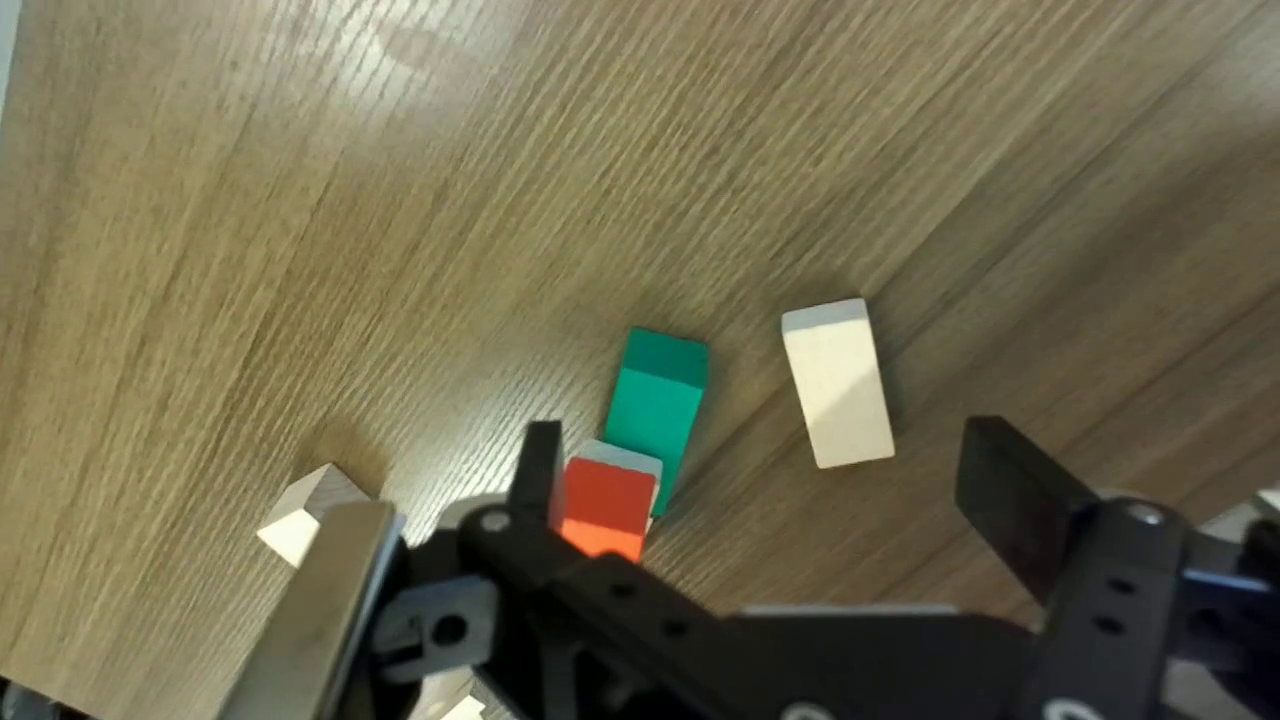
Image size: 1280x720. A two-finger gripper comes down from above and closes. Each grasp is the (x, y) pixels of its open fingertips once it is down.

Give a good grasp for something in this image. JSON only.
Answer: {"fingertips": [[769, 392], [908, 363]]}

